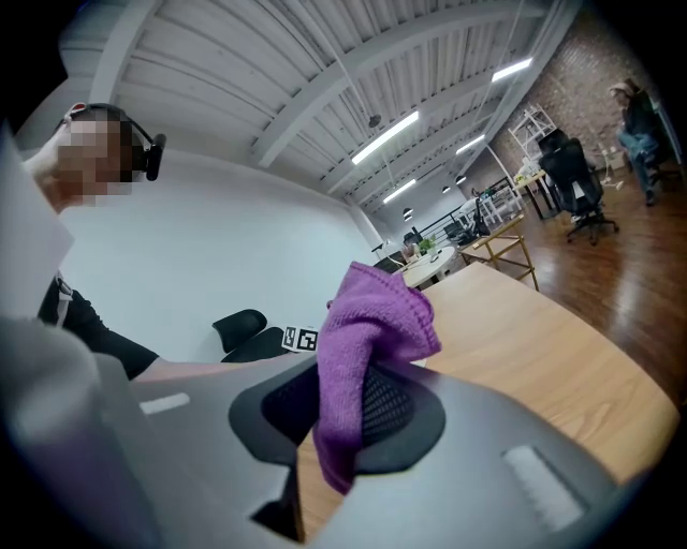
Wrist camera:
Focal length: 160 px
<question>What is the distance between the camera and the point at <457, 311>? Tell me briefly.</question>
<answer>Estimated at 53.0 centimeters.</answer>
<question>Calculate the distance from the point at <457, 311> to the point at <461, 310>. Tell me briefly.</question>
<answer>~1.3 centimeters</answer>
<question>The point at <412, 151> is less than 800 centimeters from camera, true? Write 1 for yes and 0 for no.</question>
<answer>1</answer>
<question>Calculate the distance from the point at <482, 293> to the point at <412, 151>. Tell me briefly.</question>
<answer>Straight line: 436.3 centimeters.</answer>
